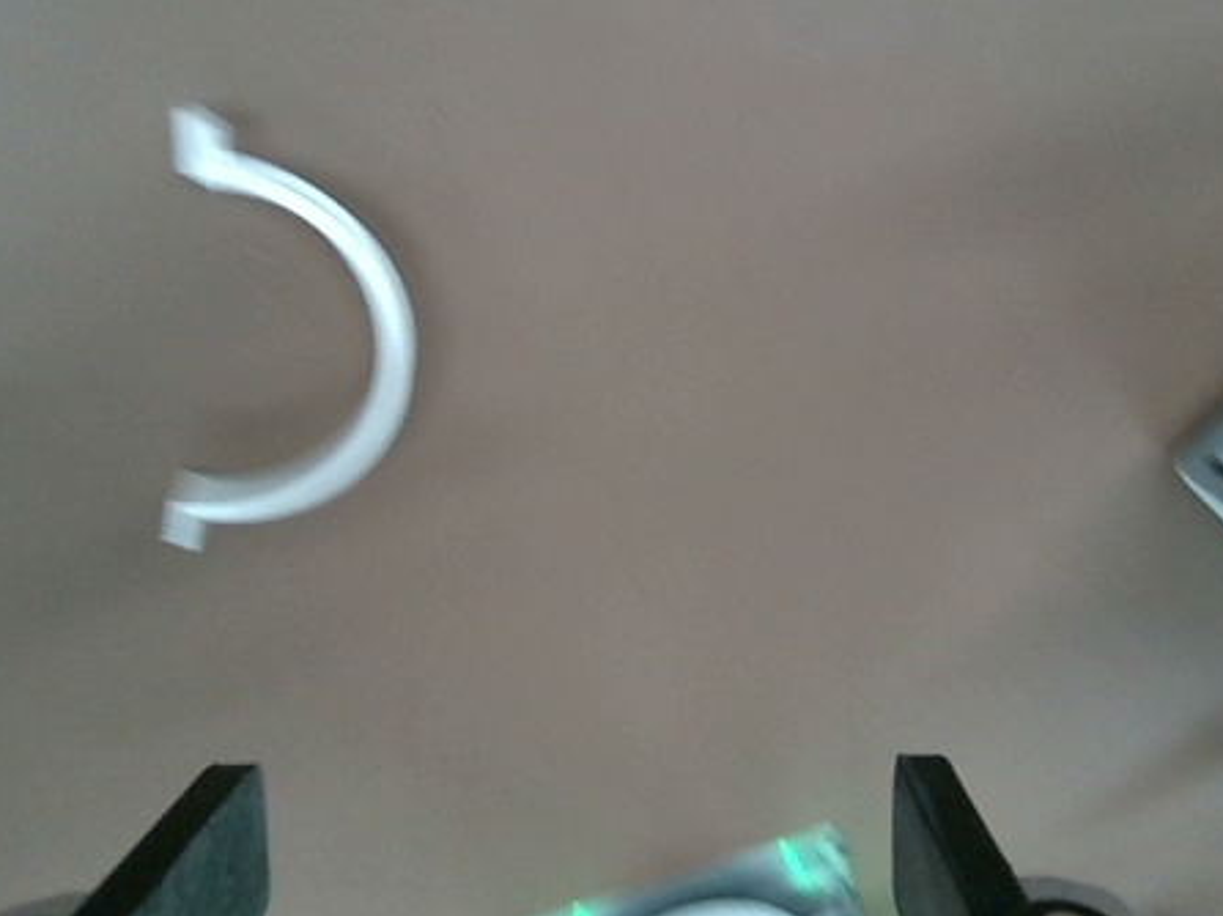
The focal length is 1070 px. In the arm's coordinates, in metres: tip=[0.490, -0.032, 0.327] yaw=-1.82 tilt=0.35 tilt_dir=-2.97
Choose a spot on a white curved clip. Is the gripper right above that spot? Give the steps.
White curved clip: at (264, 495)
Going straight down, the gripper lands at: (515, 227)
Gap right in the picture ≈ -0.123 m
Gap up in the picture ≈ -0.115 m
Picture right, in the arm's axes = (cos(yaw), sin(yaw)) = (cos(-1.82), sin(-1.82)) = (-0.247, -0.969)
Picture up, in the arm's axes = (-sin(yaw), cos(yaw)) = (0.969, -0.247)
Move = gap right * picture right + gap up * picture up = -0.123 * (-0.247, -0.969) + (-0.115) * (0.969, -0.247) = (-0.081, 0.148) m
Target = tip + move = (0.490, -0.032) + (-0.081, 0.148) = (0.409, 0.116) m
Distance to move = sqrt((-0.081)^2 + 0.148^2) = 0.169 m
Lined up (within 0.02 m)? 0.169 >= 0.02, so no
